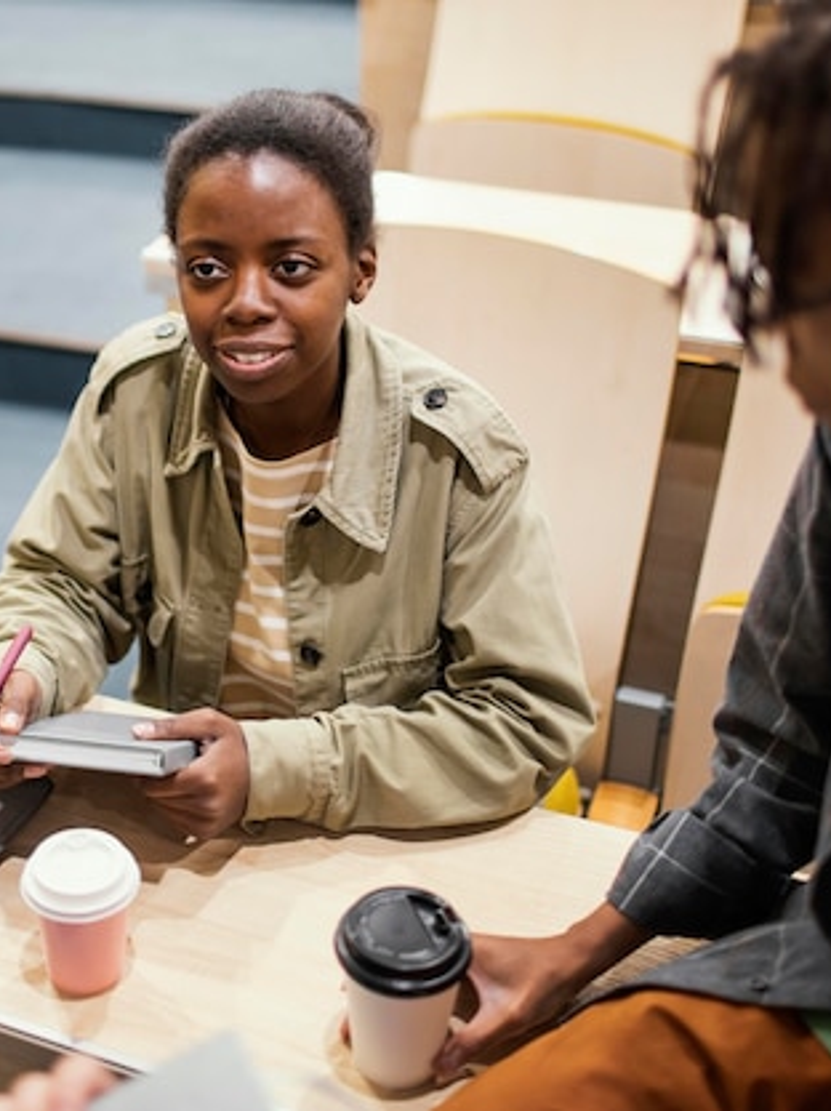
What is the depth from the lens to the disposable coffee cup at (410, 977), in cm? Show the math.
Edge pixels: (402, 885), (402, 1093)
True size across the line of sight ~ 12.7 cm
Size in the image = 1093 - 885 = 208 px
Focal length ~ 1520 px
Distance from the camera = focal length * true size / size in the image = 1520 * 12.7 / 208 = 92.8 cm
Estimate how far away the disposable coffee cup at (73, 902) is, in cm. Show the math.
Edge pixels: (80, 827), (80, 998)
True size across the line of sight ~ 11.3 cm
Size in the image = 998 - 827 = 171 px
Distance from the camera = focal length * true size / size in the image = 1520 * 11.3 / 171 = 100.4 cm
